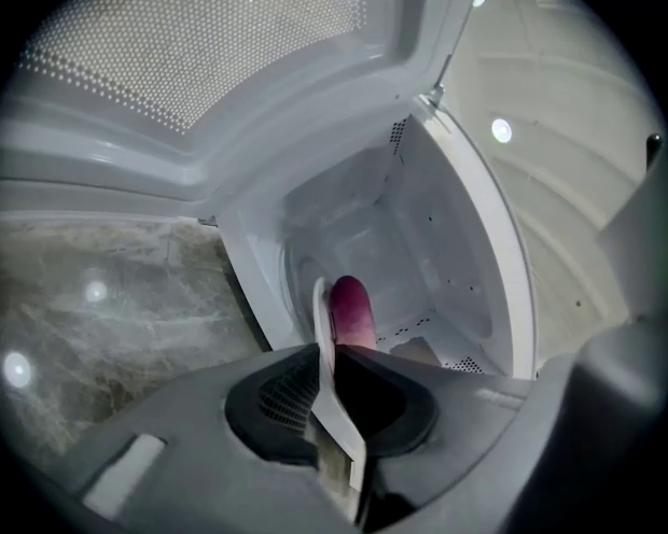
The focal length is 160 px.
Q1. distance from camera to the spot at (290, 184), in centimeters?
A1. 13.7 centimeters.

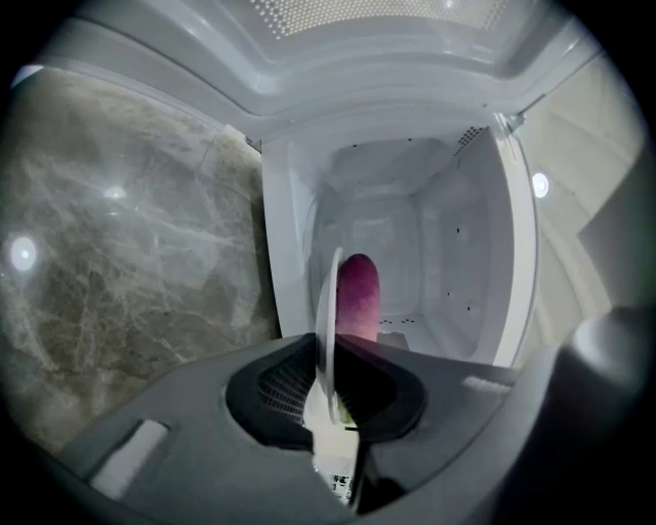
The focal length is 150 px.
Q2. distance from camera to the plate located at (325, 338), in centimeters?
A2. 9.6 centimeters.

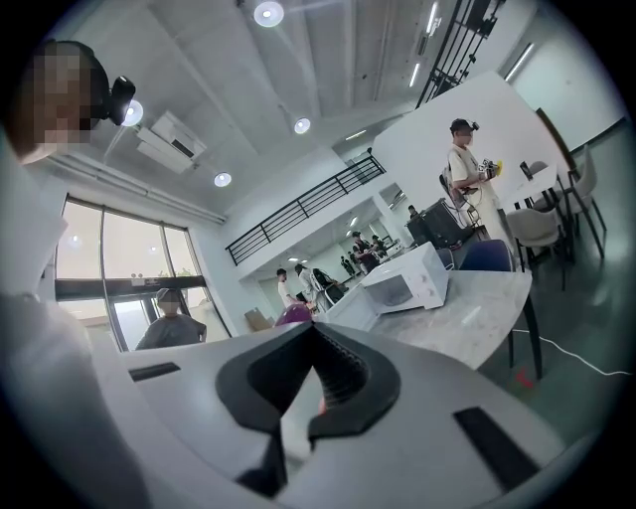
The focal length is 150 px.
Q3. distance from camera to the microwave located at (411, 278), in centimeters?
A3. 64.4 centimeters.

